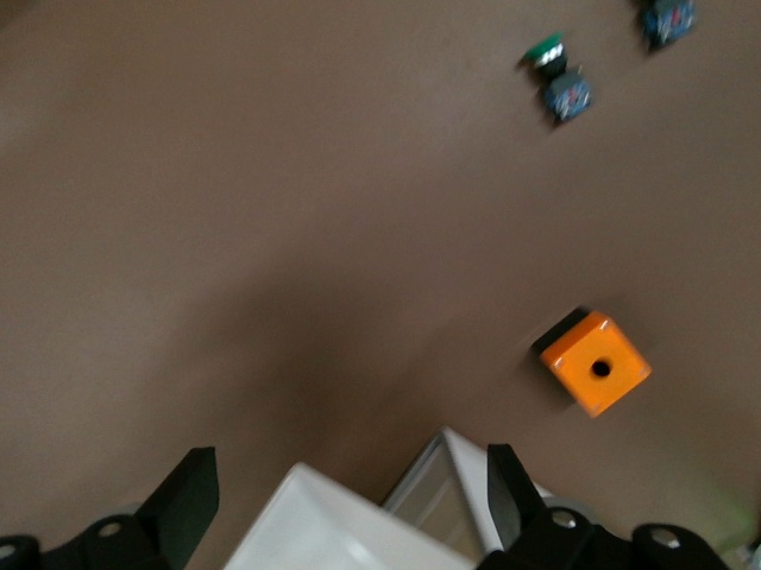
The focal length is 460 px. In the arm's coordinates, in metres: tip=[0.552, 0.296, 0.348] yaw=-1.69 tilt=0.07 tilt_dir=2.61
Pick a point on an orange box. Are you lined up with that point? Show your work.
Orange box: at (585, 349)
Where the gripper would land: (379, 284)
Offset right in the picture ≈ 0.210 m
Offset up in the picture ≈ -0.058 m
Picture right, in the arm's axes = (cos(yaw), sin(yaw)) = (cos(-1.69), sin(-1.69)) = (-0.119, -0.993)
Picture up, in the arm's axes = (-sin(yaw), cos(yaw)) = (0.993, -0.119)
Move = offset right * picture right + offset up * picture up = 0.210 * (-0.119, -0.993) + (-0.058) * (0.993, -0.119) = (-0.083, -0.202) m
Target = tip + move = (0.552, 0.296) + (-0.083, -0.202) = (0.469, 0.094) m
Length of the move = sqrt((-0.083)^2 + (-0.202)^2) = 0.218 m
Lined up (within 0.02 m)? 0.218 >= 0.02, so no
